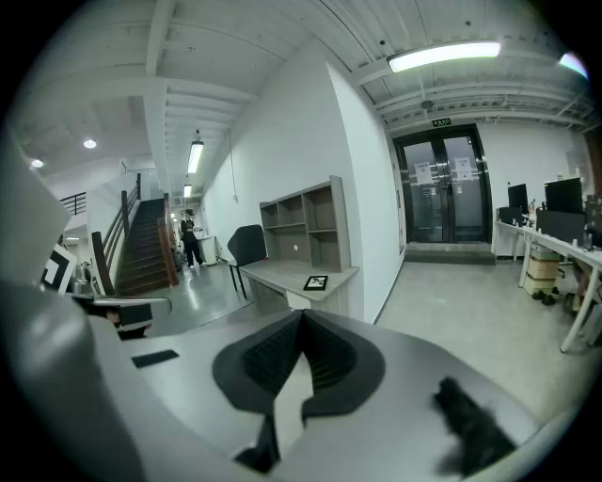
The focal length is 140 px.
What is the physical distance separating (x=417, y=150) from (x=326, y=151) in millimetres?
2992

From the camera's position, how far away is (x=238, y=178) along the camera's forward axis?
192.2cm

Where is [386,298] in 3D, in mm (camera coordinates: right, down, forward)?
(966, 687, 1482)

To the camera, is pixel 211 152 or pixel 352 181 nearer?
pixel 352 181

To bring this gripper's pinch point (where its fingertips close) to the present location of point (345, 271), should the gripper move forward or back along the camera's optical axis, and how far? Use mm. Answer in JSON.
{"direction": "forward", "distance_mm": 778}

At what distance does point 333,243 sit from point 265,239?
29.49 inches

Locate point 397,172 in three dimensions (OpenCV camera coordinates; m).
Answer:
(1.923, -1.414, 2.474)

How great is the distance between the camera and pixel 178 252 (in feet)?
10.578

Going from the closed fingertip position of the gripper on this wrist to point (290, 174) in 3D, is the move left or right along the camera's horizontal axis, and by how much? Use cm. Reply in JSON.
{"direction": "left", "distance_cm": 11.9}

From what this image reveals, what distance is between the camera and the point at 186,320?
1.153m

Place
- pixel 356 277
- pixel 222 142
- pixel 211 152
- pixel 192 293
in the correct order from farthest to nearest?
pixel 211 152
pixel 222 142
pixel 192 293
pixel 356 277

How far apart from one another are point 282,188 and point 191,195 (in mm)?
4419

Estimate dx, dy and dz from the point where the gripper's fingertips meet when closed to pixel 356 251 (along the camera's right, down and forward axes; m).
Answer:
(0.352, 0.020, 0.813)

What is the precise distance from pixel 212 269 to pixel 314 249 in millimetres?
3084

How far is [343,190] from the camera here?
2.900ft

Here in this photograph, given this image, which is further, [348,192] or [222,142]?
[222,142]

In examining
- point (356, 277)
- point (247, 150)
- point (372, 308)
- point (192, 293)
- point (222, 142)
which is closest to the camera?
point (356, 277)

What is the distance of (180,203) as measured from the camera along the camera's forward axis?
3759mm

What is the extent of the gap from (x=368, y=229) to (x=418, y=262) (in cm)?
246.6

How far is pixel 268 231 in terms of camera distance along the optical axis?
1.476m

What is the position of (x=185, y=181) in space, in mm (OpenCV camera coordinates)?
(-3434, -1728, 3224)

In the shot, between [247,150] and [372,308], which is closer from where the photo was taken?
[372,308]

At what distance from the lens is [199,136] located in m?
1.844

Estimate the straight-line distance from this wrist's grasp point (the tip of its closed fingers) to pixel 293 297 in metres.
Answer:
0.740

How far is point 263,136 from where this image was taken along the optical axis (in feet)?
4.353

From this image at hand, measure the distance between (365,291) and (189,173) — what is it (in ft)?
14.914

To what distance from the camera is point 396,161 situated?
2.518 meters
